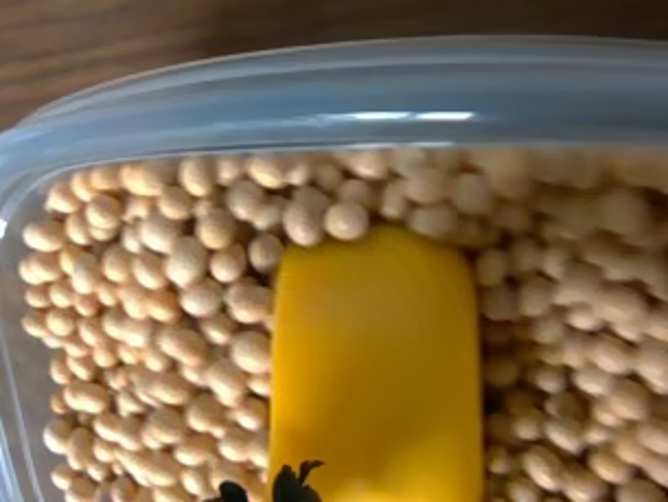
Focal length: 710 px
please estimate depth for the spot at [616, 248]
About 10.9 centimetres
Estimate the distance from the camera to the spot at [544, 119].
About 9.0 centimetres
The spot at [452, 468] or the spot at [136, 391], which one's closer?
The spot at [452, 468]
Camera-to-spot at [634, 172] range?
About 10.2 centimetres
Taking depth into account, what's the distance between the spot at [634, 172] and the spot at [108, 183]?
About 8.5 centimetres
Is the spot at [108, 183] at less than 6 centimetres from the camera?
No
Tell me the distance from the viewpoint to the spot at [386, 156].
About 11.3 centimetres
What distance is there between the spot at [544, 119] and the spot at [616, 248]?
About 2.9 centimetres
